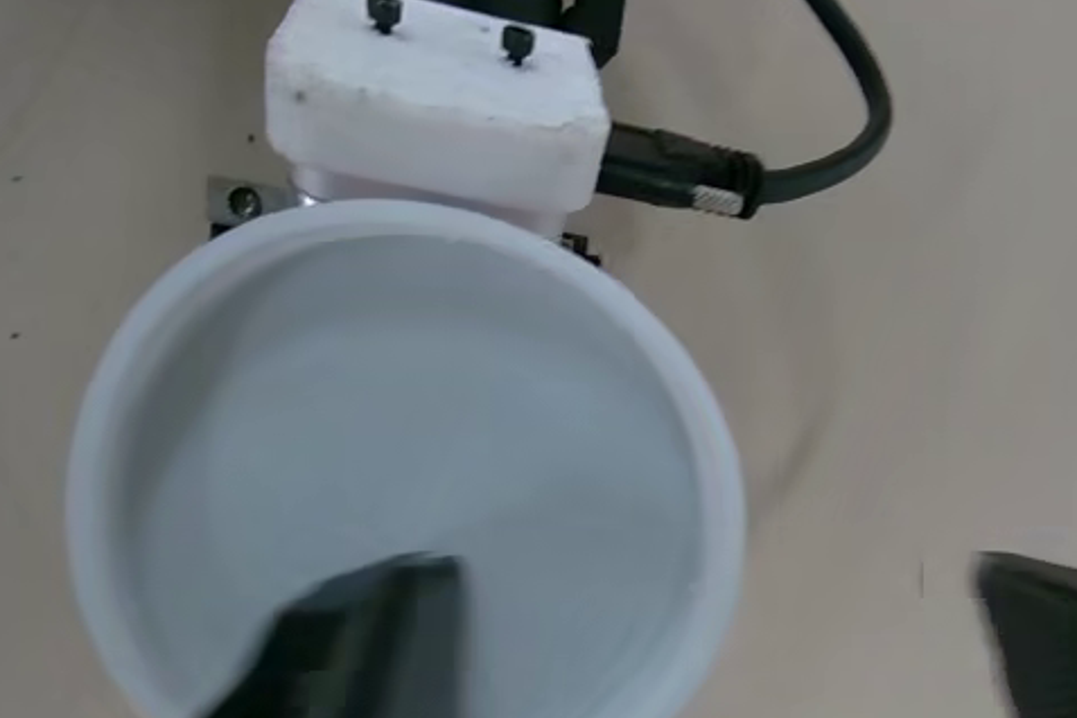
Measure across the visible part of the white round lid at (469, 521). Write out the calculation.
Real span ≈ 7.3 cm
Opposite edges: (84, 405), (735, 602)
Span in pixels = √((735 - 84)² + (602 - 405)²) = 680 px
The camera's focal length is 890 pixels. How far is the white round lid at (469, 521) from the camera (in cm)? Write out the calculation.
Distance from the camera = focal length · real span / span in pixels = 890 · 7.3 / 680 = 9.6 cm
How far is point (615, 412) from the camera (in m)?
0.104
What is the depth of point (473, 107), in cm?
12.1
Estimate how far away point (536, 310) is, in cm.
10.0
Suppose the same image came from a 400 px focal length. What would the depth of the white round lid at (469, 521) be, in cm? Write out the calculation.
Distance from the camera = focal length · real span / span in pixels = 400 · 7.3 / 680 = 4.3 cm
